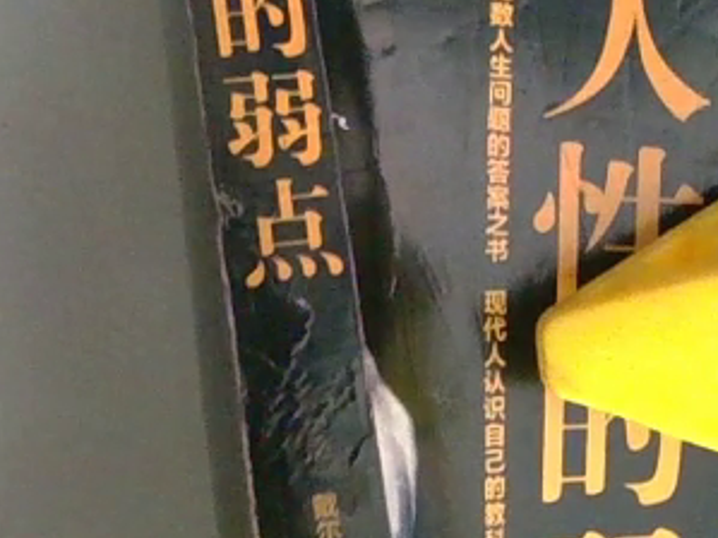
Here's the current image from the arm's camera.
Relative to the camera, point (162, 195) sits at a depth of 17.1 centimeters.
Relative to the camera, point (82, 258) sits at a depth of 15.6 centimeters.
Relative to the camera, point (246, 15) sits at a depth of 9.1 centimeters.
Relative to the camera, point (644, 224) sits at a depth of 14.8 centimeters.
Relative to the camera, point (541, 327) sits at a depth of 13.9 centimeters.
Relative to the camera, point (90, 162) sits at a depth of 15.8 centimeters.
